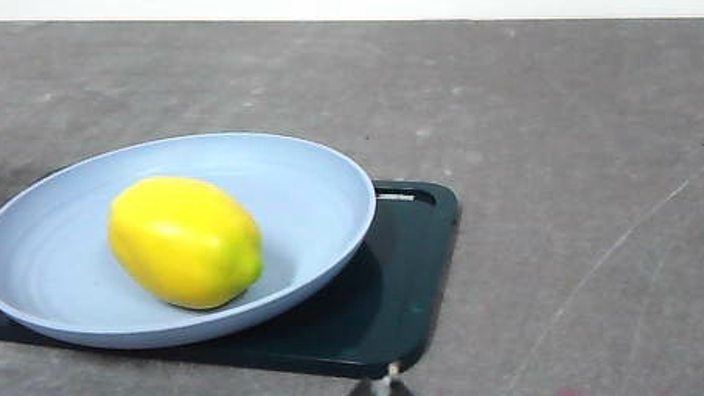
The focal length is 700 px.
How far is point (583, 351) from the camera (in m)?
0.306
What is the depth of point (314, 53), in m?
0.668
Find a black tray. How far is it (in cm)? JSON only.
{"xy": [383, 295], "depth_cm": 34.0}
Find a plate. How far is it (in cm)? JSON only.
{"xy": [313, 194], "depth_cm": 40.2}
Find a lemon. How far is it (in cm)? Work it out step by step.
Position in the image: (184, 241)
Endpoints: (131, 186), (239, 294)
Size in the image = √((239 − 131)² + (294 − 186)²) = 153 px
True size ≈ 7.2 cm
Depth = focal length × true size / size in the image = 700 × 7.2 / 153 = 32.9 cm
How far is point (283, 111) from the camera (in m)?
0.555
